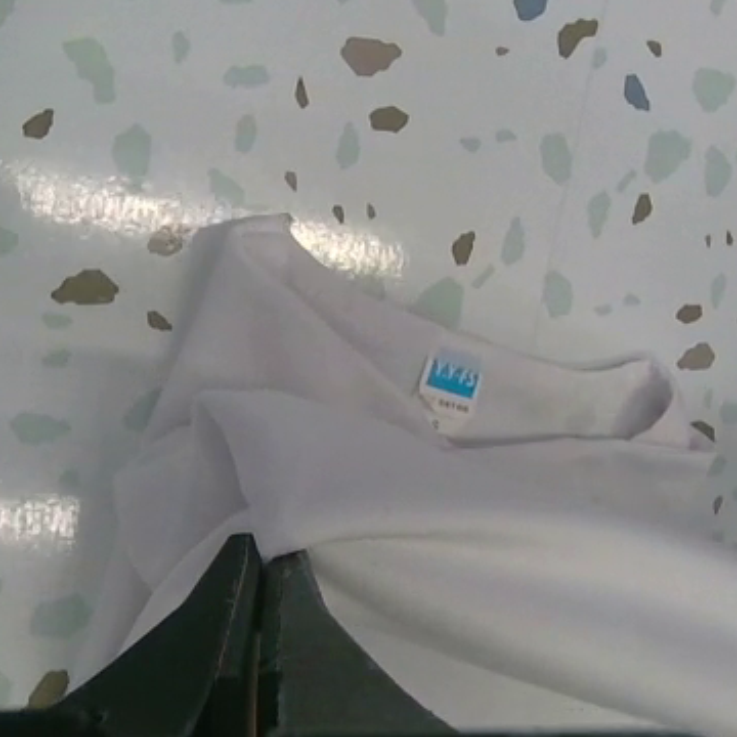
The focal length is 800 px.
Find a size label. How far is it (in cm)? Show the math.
Pixel: (453, 373)
Edge pixels: (438, 431), (458, 352)
Span in pixels = sqrt((458 - 438)^2 + (431 - 352)^2) = 81 px
True span ≈ 3.0 cm
Depth = focal length * true span / span in pixels = 800 * 3.0 / 81 = 29.6 cm
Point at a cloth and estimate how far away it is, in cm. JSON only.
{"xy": [508, 551], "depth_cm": 16.7}
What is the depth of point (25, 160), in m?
0.224
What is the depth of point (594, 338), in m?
0.315
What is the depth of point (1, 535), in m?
0.245
